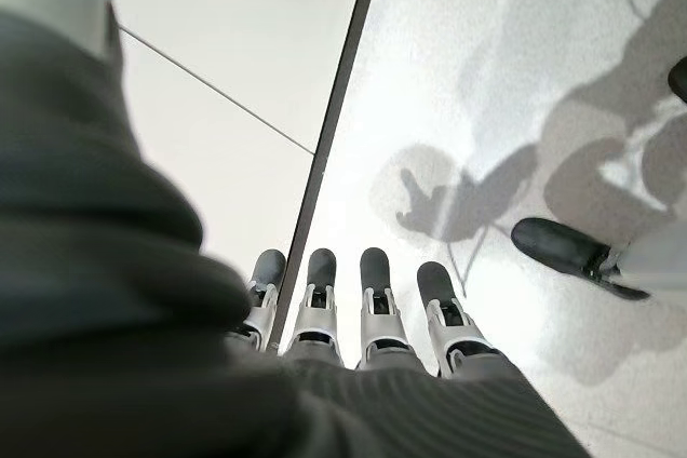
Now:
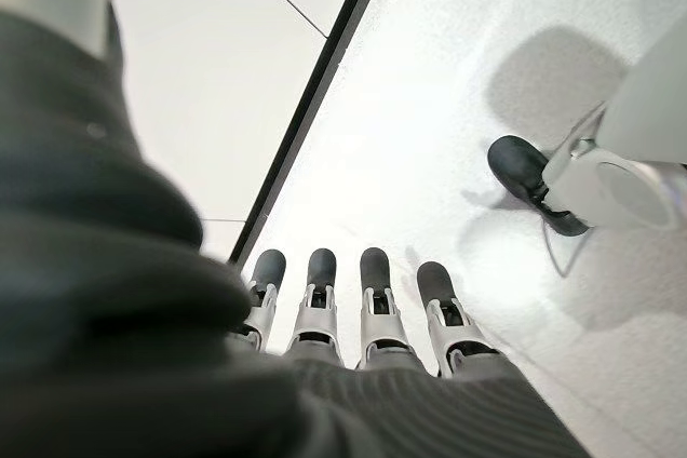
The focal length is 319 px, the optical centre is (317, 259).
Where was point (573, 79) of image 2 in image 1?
[580, 155]
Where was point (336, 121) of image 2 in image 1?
[343, 237]
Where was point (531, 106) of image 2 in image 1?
[549, 186]
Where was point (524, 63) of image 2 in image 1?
[525, 149]
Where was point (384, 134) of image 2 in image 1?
[400, 241]
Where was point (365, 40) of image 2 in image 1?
[353, 158]
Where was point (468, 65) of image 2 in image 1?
[469, 162]
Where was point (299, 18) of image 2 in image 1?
[297, 156]
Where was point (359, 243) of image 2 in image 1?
hidden
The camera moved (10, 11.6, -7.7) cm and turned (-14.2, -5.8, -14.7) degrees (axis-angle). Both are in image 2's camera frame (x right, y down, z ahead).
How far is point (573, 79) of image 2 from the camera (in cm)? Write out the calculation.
Match in image 1: (580, 155)
Lens distortion: small
Without the rotation = (580, 155) rotated by (14.2, 5.8, 14.7) degrees = (704, 136)
Parallax in x = 704 - 573 = 131 px
Pixels from centre = 704 - 317 = 387 px
Depth = (focal length * move right - pixels from centre * move ahead) / parallax = (319 * 10 - 387 * (-7.7)) / 131 = (3190 - (-2979.9)) / 131 = 6169.9 / 131 = 47.1 cm
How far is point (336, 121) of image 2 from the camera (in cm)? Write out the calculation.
Match in image 1: (343, 237)
Lens distortion: small
Without the rotation = (343, 237) rotated by (14.2, 5.8, 14.7) degrees = (393, 167)
Parallax in x = 393 - 336 = 57 px
Pixels from centre = 393 - 317 = 76 px
Depth = (focal length * move right - pixels from centre * move ahead) / parallax = (319 * 10 - 76 * (-7.7)) / 57 = (3190 - (-585.2)) / 57 = 3775.2 / 57 = 66.2 cm
